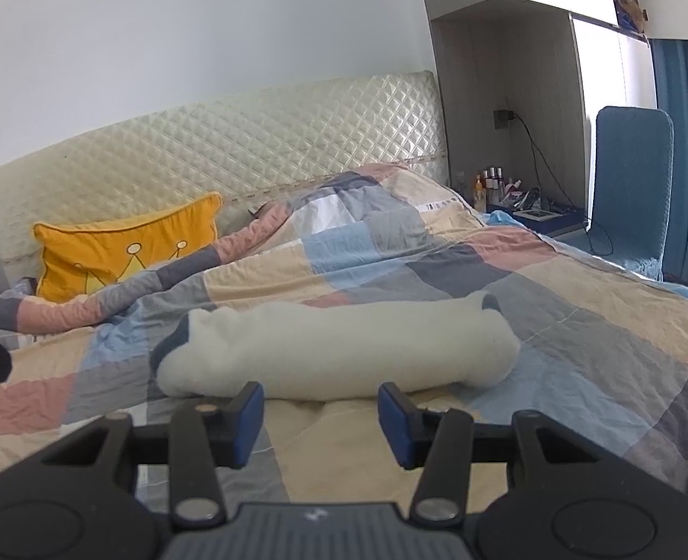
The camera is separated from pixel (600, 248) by one hundred twenty-seven centimetres.
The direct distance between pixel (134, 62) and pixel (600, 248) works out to one hundred eighty-two centimetres.
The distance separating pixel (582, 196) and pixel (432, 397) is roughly one hundred thirty-four centimetres.
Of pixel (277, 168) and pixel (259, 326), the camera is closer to pixel (259, 326).
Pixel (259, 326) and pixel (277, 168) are ninety-five centimetres apart.
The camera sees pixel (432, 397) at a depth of forty-eight centimetres.
